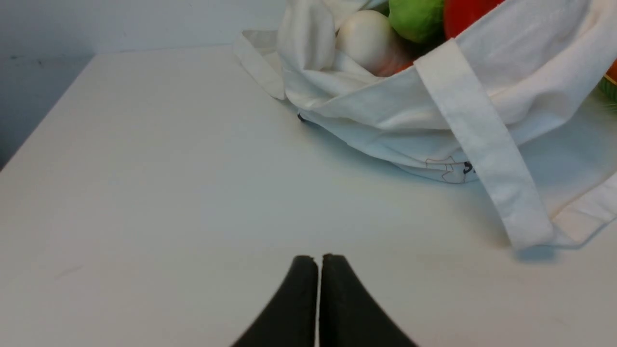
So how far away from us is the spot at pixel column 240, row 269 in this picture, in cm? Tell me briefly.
Maybe 28.8 centimetres.
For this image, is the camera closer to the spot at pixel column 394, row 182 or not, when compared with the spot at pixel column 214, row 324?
No.
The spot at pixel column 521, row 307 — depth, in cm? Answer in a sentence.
It's roughly 25.9 centimetres from the lens.
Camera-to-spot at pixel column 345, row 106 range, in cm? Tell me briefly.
Depth: 29.8 centimetres.
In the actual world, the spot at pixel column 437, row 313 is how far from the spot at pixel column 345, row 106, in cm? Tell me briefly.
About 14.4 centimetres apart.
